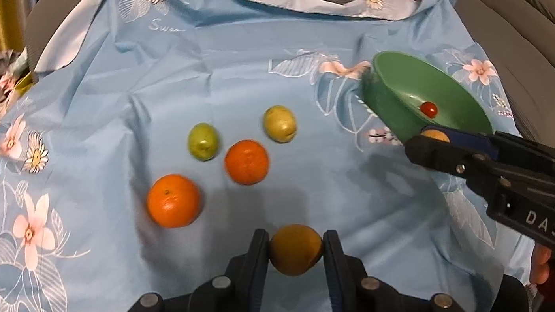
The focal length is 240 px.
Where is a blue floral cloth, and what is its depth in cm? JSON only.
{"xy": [151, 58], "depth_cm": 30.9}
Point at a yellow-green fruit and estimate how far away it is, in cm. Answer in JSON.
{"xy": [279, 120], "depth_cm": 25.3}
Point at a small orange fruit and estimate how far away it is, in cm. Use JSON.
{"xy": [174, 198], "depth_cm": 16.9}
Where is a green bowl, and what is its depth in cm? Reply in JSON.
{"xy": [399, 81], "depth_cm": 36.4}
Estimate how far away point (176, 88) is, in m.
0.26
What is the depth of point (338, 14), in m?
0.54
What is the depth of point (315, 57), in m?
0.34
